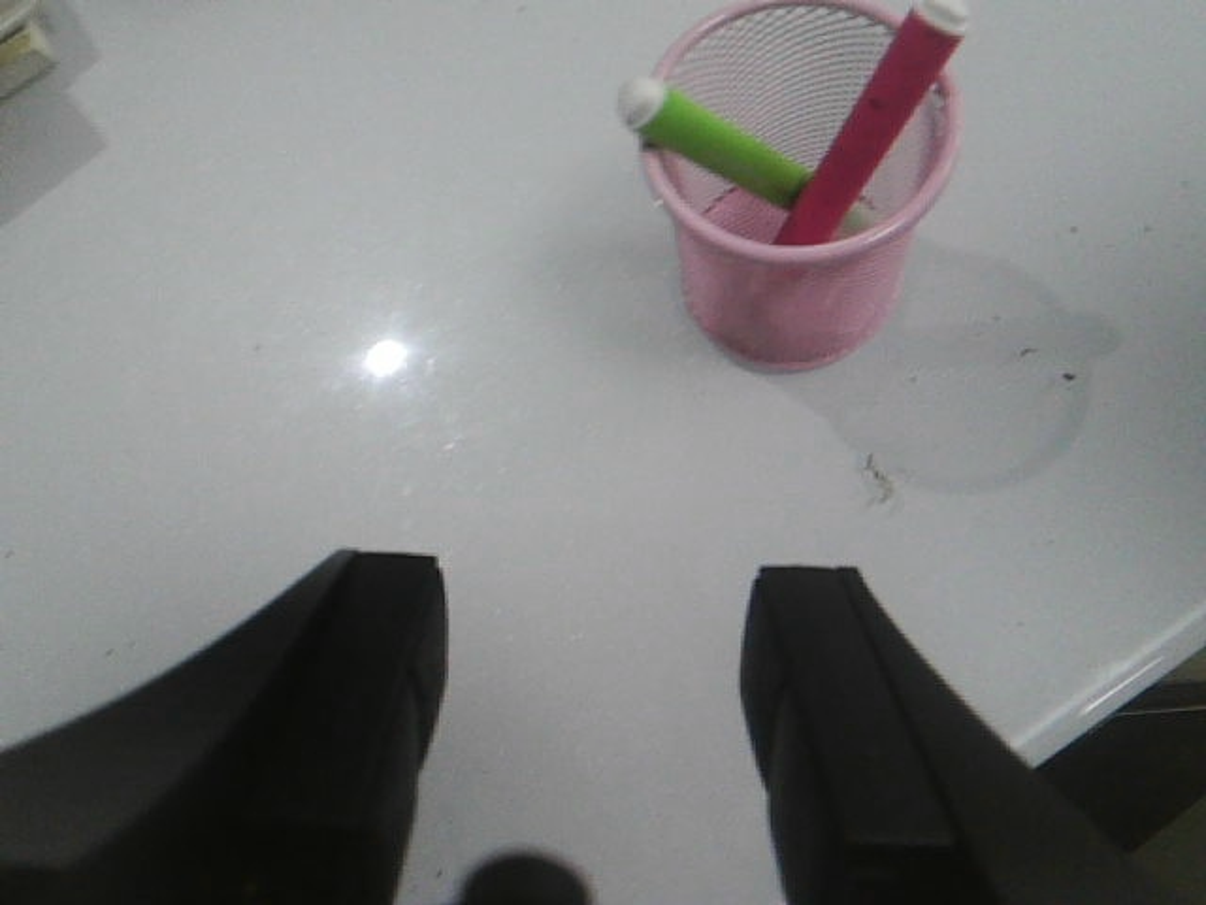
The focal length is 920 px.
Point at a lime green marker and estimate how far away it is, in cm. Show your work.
Location: (654, 108)
Endpoints: (697, 164), (724, 118)
Apparent size = sqrt((724 - 697)^2 + (164 - 118)^2) = 53 px
Actual size: about 1.5 cm
Depth = focal length * actual size / apparent size = 920 * 1.5 / 53 = 26.0 cm
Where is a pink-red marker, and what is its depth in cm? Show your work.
Location: (931, 29)
Endpoints: (852, 111), (896, 139)
Apparent size = sqrt((896 - 852)^2 + (139 - 111)^2) = 52 px
Actual size: about 1.5 cm
Depth = focal length * actual size / apparent size = 920 * 1.5 / 52 = 26.5 cm
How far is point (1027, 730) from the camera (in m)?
0.297
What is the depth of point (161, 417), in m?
0.383
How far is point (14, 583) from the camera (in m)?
0.372
